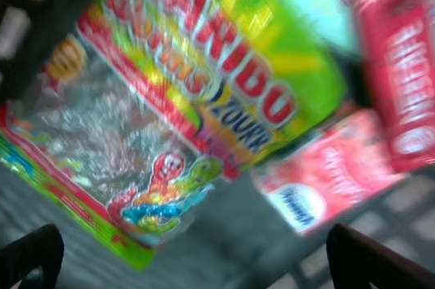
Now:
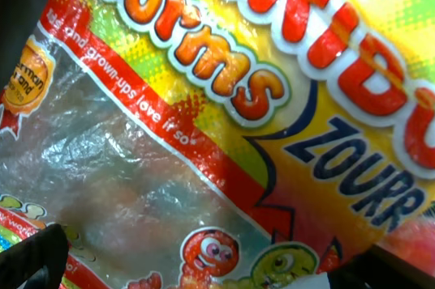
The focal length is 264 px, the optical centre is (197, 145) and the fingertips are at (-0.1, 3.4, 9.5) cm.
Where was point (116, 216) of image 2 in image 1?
[114, 148]
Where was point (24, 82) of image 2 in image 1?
[63, 62]
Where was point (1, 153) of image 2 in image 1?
[44, 104]
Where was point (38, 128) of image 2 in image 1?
[72, 90]
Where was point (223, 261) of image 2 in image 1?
[175, 169]
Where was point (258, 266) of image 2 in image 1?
[193, 170]
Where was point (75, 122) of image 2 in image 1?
[96, 89]
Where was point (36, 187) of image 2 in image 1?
[65, 128]
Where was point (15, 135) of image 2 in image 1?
[56, 93]
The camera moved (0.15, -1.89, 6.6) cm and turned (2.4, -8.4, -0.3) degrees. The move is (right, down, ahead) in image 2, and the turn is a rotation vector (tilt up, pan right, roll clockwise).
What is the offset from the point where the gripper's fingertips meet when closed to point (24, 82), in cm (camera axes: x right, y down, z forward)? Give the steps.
In image 1: (63, 62)
Lens distortion: small
With the camera's turn undone = (63, 62) rotated by (-2.4, 8.4, 0.3) degrees = (110, 78)
Disparity in x = 110 − 24 = 86 px
Pixels from centre = 110 − 197 = -87 px
Depth = (focal length × move right − pixels from centre × move ahead) / disparity = (264 × 0.15 − (-87) × 6.6) / 86 = (39.6 − (-574.2)) / 86 = 613.8 / 86 = 7.1 cm
Right of the camera = (x − centre x) × depth / focal length = (24 − 197) × 7.1 / 264 = -4.7 cm
Down from the camera = (y − centre y) × depth / focal length = (82 − 145) × 7.1 / 264 = -1.7 cm
From the fingertips = (right, down, depth) − fingertips = (-4.7, -1.7, 7.1) − (-0.1, 3.4, 9.5) = (-4.6, -5.1, -2.4) cm
If I closed now, would that point be between the fingertips? no
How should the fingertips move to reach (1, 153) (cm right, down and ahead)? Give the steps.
In image 1: (44, 104)
Lens distortion: small
With the camera's turn undone = (44, 104) rotated by (-2.4, 8.4, 0.3) degrees = (93, 117)
Disparity in x = 93 − 1 = 92 px
Pixels from centre = 93 − 197 = -104 px
Depth = (focal length × move right − pixels from centre × move ahead) / disparity = (264 × 0.15 − (-104) × 6.6) / 92 = (39.6 − (-686.4)) / 92 = 726 / 92 = 7.9 cm
Right of the camera = (x − centre x) × depth / focal length = (1 − 197) × 7.9 / 264 = -5.9 cm
Down from the camera = (y − centre y) × depth / focal length = (153 − 145) × 7.9 / 264 = 0.2 cm
From the fingertips = (right, down, depth) − fingertips = (-5.9, 0.2, 7.9) − (-0.1, 3.4, 9.5) = (-5.8, -3.2, -1.6) cm
If I closed now, would that point be between the fingertips? no
